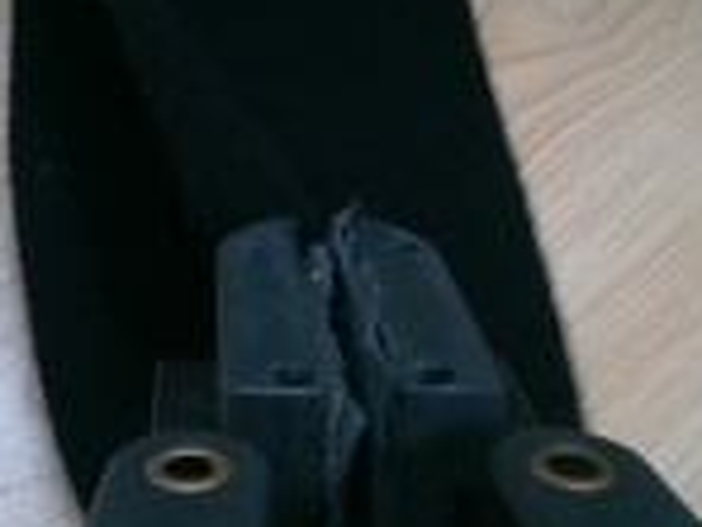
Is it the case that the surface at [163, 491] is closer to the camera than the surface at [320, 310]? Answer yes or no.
Yes.
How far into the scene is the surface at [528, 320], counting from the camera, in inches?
7 inches.
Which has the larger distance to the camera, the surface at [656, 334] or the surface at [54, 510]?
The surface at [656, 334].
